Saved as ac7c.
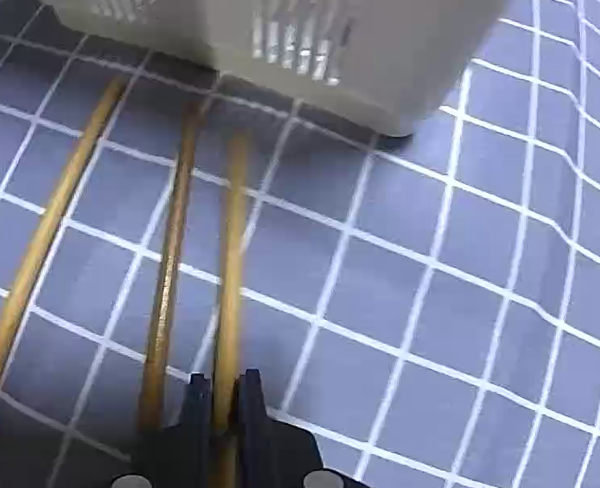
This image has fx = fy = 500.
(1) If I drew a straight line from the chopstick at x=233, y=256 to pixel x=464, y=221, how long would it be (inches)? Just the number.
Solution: 2.7
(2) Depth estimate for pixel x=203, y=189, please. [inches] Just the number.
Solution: 5.4
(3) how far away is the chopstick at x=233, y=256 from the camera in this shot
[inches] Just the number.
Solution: 5.2
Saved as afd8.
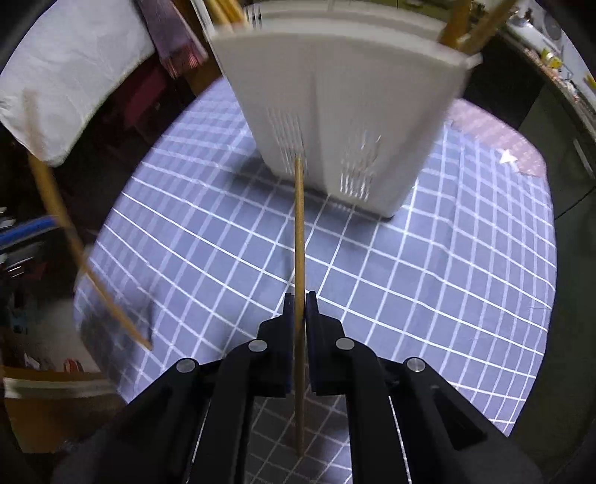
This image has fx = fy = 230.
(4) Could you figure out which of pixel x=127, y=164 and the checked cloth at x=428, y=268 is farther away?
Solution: pixel x=127, y=164
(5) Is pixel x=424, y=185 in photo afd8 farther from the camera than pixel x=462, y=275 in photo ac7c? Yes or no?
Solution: yes
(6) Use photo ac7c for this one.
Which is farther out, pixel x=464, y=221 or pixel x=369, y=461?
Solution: pixel x=464, y=221
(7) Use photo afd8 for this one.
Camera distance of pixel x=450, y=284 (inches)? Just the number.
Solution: 6.6
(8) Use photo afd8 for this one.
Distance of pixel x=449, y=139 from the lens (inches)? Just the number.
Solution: 8.6
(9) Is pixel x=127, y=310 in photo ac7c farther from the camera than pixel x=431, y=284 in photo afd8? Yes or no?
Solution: no
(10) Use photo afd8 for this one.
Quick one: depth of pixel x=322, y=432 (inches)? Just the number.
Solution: 5.7
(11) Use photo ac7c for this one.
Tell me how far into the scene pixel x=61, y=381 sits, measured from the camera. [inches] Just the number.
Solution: 4.7
